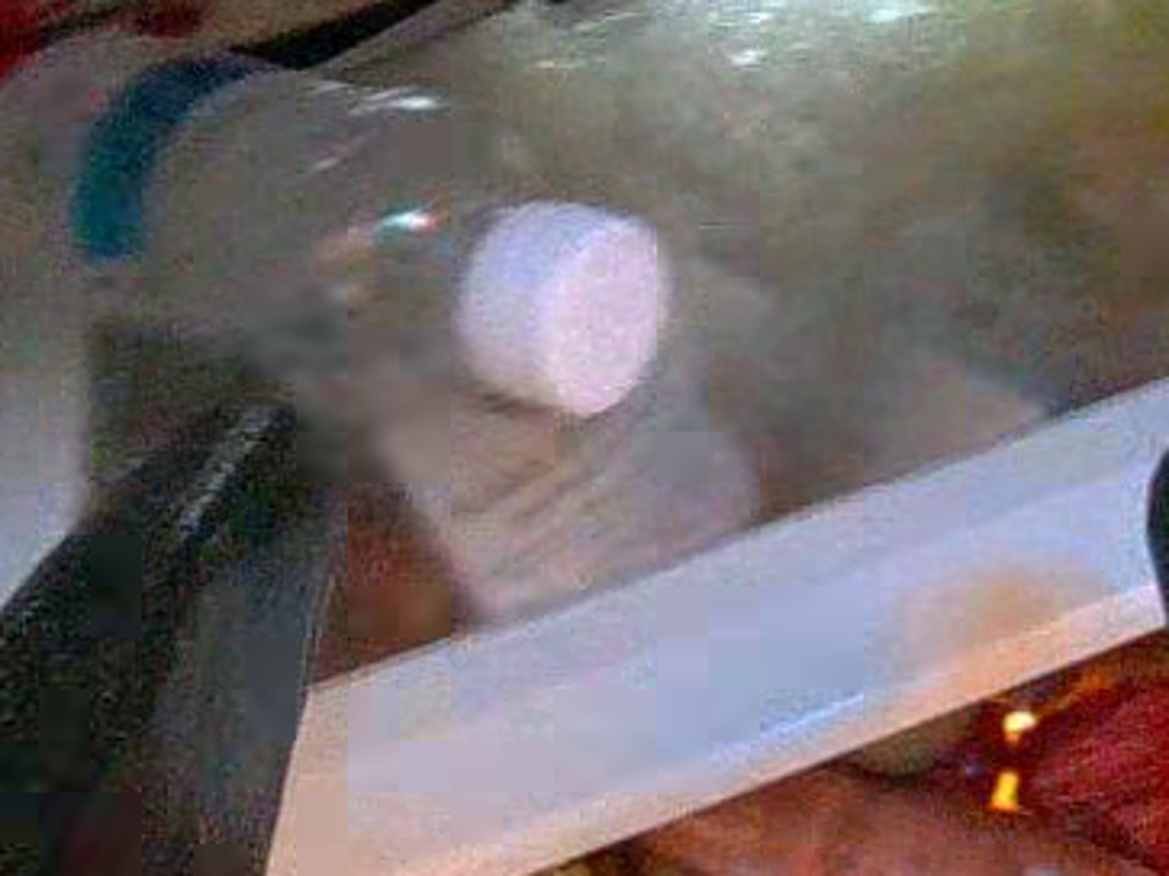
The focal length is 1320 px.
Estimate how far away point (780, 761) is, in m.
0.152
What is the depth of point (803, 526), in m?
0.170
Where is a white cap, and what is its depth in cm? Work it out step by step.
Position in the image: (568, 285)
Edges: (466, 277), (662, 331)
Span in the image = √((662 - 466)² + (331 - 277)²) = 203 px
Real span ≈ 2.8 cm
Distance = focal length × real span / span in the image = 1320 × 2.8 / 203 = 18.2 cm
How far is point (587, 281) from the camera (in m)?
0.176
